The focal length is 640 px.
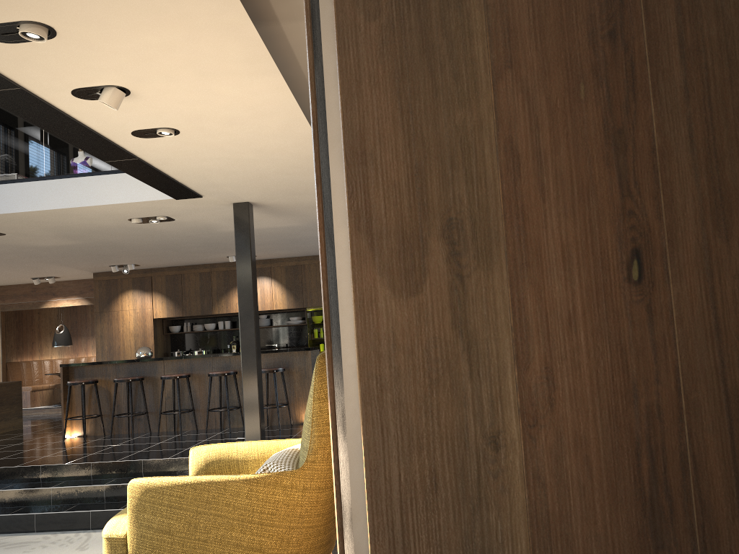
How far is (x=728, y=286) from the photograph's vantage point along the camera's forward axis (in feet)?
3.91

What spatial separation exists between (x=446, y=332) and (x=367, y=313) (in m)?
0.16

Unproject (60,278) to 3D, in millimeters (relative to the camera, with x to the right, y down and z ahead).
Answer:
(-6120, -152, 12695)

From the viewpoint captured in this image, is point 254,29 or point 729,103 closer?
point 729,103

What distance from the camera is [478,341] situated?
1227mm

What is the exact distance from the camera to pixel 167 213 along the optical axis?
7.36 metres

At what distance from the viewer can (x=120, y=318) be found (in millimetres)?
12114

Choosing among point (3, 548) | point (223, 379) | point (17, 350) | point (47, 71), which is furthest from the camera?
point (17, 350)

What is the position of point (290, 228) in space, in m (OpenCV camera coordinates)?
(-1.09, -0.79, 8.84)

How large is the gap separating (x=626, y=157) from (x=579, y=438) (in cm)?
54

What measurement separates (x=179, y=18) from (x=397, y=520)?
8.72 ft

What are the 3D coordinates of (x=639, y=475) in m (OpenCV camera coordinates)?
(0.50, 0.35, 1.18)

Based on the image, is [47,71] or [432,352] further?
[47,71]

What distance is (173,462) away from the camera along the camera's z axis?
6722mm

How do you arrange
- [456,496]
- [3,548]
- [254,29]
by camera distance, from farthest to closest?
[3,548]
[254,29]
[456,496]

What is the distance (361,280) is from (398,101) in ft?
1.20

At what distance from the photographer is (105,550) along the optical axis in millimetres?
2387

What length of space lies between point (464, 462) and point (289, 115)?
3623mm

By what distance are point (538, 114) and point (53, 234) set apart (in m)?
8.16

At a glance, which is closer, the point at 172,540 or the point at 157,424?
the point at 172,540

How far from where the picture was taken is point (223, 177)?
5.91 meters

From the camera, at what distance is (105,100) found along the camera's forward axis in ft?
12.3

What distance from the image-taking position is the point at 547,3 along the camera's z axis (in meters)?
1.26
